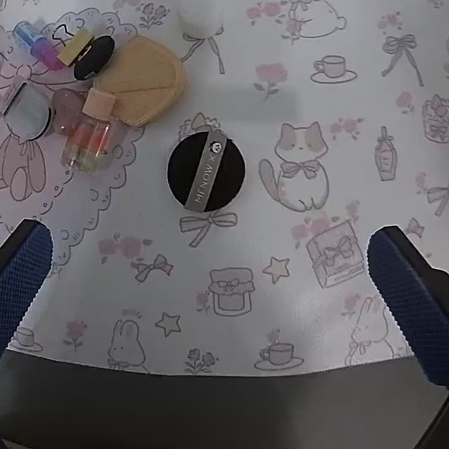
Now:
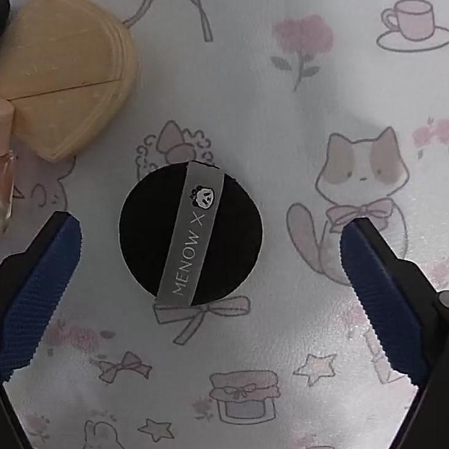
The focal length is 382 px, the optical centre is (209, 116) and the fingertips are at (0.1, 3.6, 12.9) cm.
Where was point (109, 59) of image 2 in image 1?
[174, 76]
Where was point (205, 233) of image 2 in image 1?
[215, 167]
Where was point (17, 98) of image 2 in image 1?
[117, 92]
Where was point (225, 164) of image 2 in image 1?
[227, 136]
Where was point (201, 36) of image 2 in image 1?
[218, 71]
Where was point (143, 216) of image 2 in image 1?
[182, 158]
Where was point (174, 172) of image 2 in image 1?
[200, 135]
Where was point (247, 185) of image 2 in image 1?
[238, 145]
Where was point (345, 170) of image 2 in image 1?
[291, 143]
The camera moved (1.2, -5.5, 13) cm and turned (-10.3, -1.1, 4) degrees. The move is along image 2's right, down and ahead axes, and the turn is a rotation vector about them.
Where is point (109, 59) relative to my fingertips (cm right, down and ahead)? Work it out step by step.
Match in image 1: (174, 76)
Lens distortion: too large to triangulate
Depth by eye ≈ 12.9 cm
Right of the camera = (x - centre x) · depth / focal length = (109 - 209) · 12.9 / 382 = -3.4 cm
Down from the camera = (y - centre y) · depth / focal length = (59 - 116) · 12.9 / 382 = -1.9 cm
Offset = (right, down, depth) - fingertips = (-3.4, -1.9, 12.9) - (0.1, 3.6, 12.9) = (-3.5, -5.5, 0.0) cm
Between the fingers? no
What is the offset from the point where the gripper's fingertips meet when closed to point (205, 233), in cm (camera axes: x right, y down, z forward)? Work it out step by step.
Match in image 1: (215, 167)
Lens distortion: small
Corrected for the turn = (215, 167) rotated by (10.3, 1.1, -4) degrees = (223, 97)
Shift in y = 97 - 233 = -136 px
Pixels from centre = 97 - 116 = -19 px
Depth = (focal length · move down - pixels from centre · move ahead) / shift = (382 · (-5.5) - (-19) · 13) / (-136) = (-2101 - (-247)) / (-136) = -1854 / (-136) = 13.6 cm
Right of the camera = (x - centre x) · depth / focal length = (205 - 209) · 13.6 / 382 = -0.1 cm
Down from the camera = (y - centre y) · depth / focal length = (233 - 116) · 13.6 / 382 = 4.2 cm
Offset = (right, down, depth) - fingertips = (-0.1, 4.2, 13.6) - (0.1, 3.6, 12.9) = (-0.2, 0.6, 0.7) cm
Between the fingers? yes
